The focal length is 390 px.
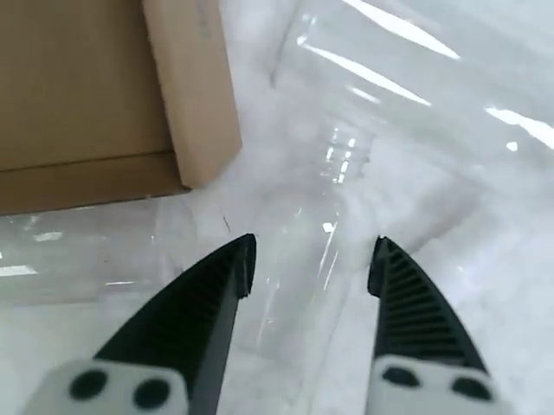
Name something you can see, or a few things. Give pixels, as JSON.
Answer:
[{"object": "clear bottle", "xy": [303, 221]}]

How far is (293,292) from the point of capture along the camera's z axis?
153mm

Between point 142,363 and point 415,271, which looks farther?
point 415,271

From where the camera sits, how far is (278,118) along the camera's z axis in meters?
0.126

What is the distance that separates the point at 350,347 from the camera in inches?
6.36

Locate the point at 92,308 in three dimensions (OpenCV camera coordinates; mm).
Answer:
(-81, 42, 165)

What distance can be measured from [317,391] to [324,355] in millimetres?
21

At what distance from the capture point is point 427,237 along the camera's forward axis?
0.138m

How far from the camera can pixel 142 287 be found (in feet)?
0.519

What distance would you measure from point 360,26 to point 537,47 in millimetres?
51

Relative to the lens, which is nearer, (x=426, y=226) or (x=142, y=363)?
(x=142, y=363)

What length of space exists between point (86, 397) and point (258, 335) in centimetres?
9.8

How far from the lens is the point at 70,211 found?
14.7 cm

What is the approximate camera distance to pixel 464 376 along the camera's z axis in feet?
0.252

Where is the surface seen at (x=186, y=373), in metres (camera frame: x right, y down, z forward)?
(-0.020, 0.033, 0.079)

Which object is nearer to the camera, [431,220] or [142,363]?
[142,363]

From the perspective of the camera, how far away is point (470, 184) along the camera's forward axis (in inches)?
5.10
